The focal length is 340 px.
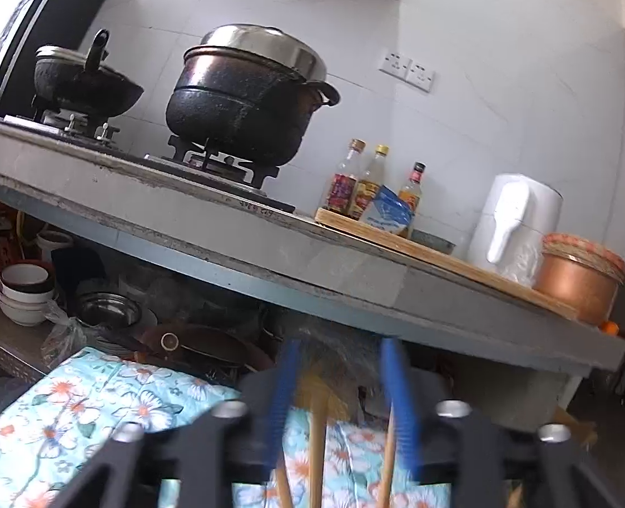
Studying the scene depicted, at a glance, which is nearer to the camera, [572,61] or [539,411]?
[539,411]

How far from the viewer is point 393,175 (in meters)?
0.972

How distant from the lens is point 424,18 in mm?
911

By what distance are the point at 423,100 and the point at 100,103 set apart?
0.900m

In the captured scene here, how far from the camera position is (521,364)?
51.5 centimetres

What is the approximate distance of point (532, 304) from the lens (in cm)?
44.3

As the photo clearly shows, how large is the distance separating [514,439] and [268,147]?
561 millimetres

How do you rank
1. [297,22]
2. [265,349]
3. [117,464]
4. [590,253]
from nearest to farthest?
[117,464]
[590,253]
[265,349]
[297,22]

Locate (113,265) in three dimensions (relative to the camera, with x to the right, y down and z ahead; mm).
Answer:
(-623, 33, 938)

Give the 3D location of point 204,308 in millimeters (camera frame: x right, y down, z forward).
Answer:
(-262, 131, 795)

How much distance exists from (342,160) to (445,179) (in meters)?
0.332

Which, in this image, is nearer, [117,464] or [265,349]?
[117,464]

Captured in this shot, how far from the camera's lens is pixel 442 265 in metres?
0.422

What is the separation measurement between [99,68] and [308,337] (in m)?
0.669

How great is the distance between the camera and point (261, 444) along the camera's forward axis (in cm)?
7.2

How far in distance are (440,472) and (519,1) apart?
1.603 m

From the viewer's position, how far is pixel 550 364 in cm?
51.9

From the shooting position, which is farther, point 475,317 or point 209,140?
point 209,140

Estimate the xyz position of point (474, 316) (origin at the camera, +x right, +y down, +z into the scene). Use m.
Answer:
(0.225, 0.088, 0.436)

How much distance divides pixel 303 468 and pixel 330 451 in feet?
0.164

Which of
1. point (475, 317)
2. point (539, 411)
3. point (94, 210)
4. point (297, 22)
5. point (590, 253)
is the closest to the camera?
point (94, 210)

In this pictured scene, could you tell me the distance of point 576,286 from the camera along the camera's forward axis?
520 mm

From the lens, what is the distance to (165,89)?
884 mm
